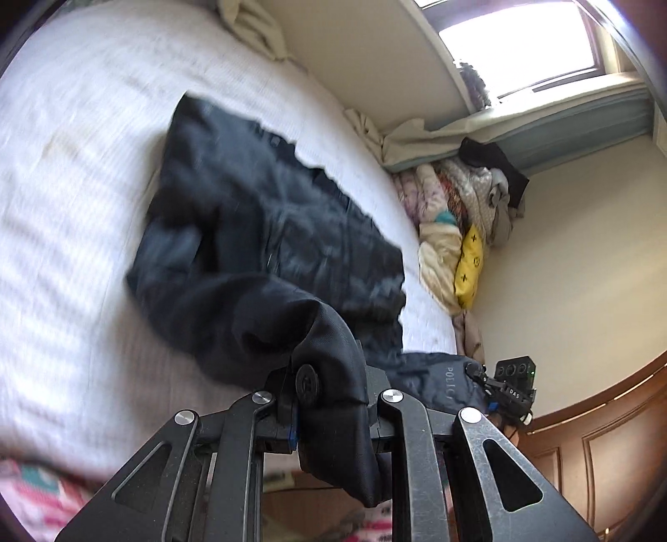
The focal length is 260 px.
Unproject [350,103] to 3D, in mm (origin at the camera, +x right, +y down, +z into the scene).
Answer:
(109, -775, 893)

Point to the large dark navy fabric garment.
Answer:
(267, 233)

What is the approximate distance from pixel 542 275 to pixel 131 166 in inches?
57.33

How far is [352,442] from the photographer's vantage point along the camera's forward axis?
6.6 cm

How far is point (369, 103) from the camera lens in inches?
35.02

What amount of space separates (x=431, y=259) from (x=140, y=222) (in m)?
0.918

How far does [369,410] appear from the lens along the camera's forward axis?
0.072 metres

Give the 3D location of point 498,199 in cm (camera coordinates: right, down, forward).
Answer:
(73.2, -35.6, 85.2)

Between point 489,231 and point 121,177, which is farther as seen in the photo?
point 489,231

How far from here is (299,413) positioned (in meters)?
0.080

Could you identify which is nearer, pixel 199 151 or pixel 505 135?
pixel 199 151

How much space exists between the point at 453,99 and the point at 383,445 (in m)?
1.268

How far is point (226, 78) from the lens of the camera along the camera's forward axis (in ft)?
1.180

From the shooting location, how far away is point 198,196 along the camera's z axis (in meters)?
0.183

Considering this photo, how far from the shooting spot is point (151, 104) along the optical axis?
22.1 centimetres

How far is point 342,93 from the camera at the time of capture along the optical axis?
0.848 metres

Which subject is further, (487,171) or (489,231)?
(489,231)

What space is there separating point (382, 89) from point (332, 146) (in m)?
0.522
